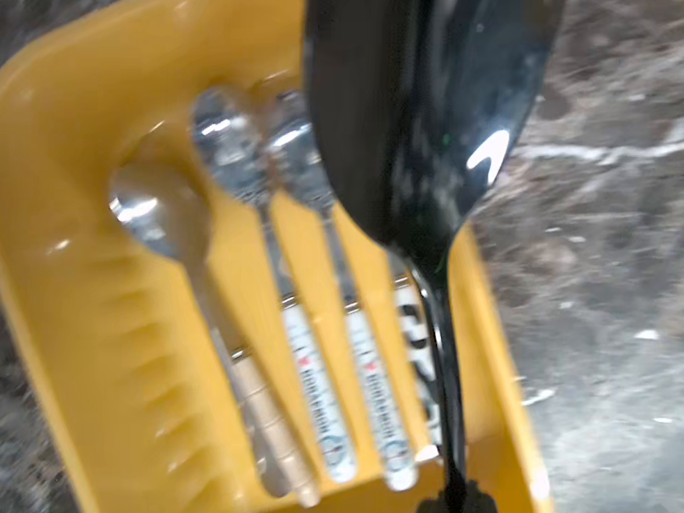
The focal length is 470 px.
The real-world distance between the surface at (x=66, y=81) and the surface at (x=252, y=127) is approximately 0.064 m.
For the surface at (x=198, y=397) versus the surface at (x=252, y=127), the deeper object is the surface at (x=198, y=397).
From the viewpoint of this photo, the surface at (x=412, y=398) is 0.227 m away.
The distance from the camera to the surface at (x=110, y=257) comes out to 0.240 m.
